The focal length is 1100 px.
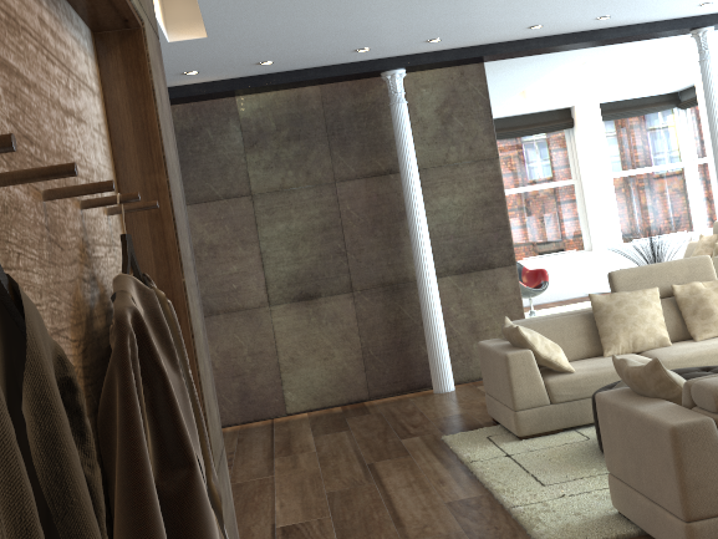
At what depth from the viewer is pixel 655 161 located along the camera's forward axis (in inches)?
692

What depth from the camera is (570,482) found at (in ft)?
19.1

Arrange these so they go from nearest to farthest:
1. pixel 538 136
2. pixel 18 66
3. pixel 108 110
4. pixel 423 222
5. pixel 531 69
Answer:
pixel 18 66 → pixel 108 110 → pixel 423 222 → pixel 531 69 → pixel 538 136

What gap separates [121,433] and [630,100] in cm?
1676

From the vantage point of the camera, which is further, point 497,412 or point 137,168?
point 497,412

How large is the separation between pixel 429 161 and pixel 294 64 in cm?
163

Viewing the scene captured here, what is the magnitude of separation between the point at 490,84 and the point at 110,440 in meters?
11.4

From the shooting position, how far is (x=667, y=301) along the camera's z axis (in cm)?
781

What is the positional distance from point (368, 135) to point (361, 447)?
3263 mm

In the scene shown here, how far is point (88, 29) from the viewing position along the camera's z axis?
228cm

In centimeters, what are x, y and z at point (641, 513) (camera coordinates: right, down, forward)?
(119, 103, 464)

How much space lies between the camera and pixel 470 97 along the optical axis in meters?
10.1

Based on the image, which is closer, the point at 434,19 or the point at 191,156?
the point at 434,19

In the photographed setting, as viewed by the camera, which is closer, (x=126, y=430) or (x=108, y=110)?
(x=126, y=430)

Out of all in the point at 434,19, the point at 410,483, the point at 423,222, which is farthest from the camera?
the point at 423,222

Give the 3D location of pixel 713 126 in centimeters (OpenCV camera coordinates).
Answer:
(330, -133, 1002)

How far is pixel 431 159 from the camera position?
1008 cm

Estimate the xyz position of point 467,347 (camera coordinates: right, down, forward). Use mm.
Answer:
(998, 720, 10145)

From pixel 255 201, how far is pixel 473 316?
7.36 feet

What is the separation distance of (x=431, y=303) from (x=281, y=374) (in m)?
1.49

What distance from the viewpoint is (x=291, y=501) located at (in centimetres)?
665

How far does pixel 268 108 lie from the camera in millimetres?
9965

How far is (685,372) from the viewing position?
6.56 metres
